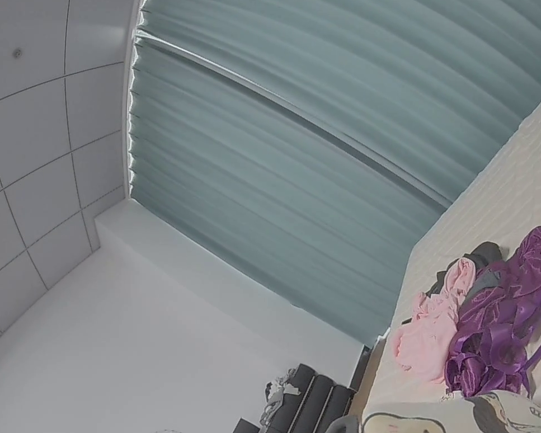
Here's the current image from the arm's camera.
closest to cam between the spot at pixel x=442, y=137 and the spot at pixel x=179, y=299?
the spot at pixel x=442, y=137
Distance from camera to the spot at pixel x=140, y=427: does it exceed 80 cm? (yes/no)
yes
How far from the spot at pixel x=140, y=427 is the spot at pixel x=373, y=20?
308 cm
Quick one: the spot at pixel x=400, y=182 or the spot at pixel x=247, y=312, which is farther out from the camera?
the spot at pixel x=247, y=312
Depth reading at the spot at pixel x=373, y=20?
128 cm
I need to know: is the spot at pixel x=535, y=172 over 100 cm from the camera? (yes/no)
no
